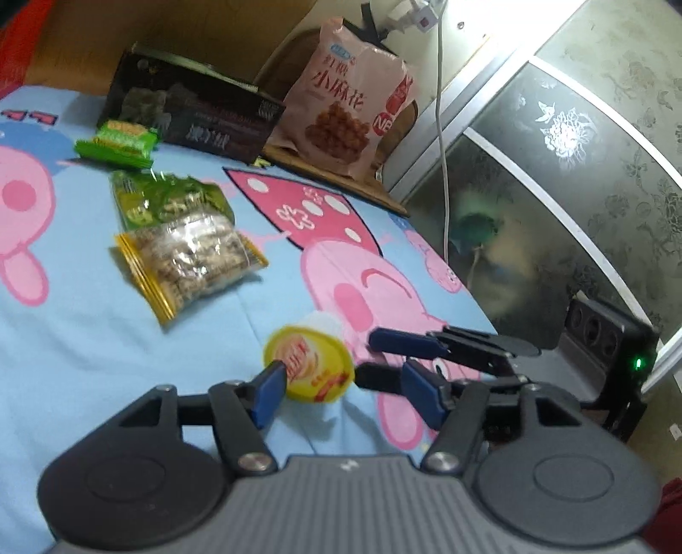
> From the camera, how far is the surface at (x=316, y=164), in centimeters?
47.9 centimeters.
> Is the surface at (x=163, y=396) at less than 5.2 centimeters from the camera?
No.
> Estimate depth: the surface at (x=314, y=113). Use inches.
16.6 inches.
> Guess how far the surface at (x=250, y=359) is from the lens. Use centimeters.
16.4 centimeters.
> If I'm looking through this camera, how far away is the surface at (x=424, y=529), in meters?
0.041 meters.
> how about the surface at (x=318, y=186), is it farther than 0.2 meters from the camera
Yes.
